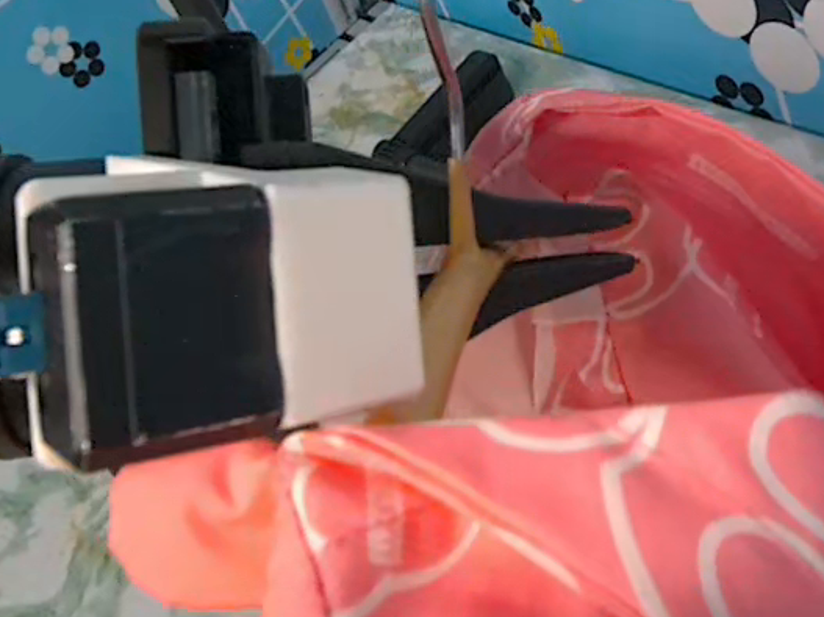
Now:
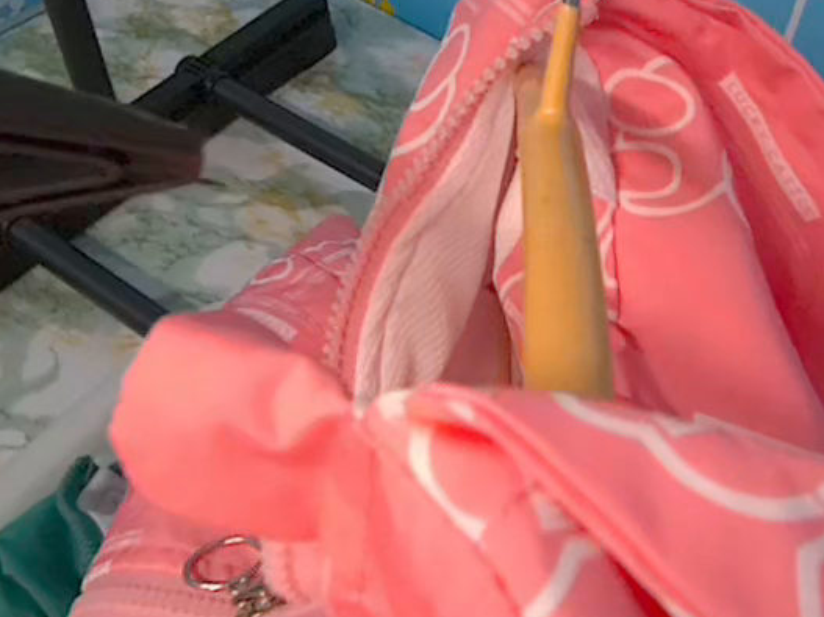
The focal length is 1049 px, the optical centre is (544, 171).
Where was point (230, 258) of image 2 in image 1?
hidden
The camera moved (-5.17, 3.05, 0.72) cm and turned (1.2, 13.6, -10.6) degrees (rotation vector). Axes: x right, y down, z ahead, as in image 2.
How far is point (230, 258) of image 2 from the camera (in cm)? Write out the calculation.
In image 1: hidden, so can't triangulate
Depth: about 64.1 cm
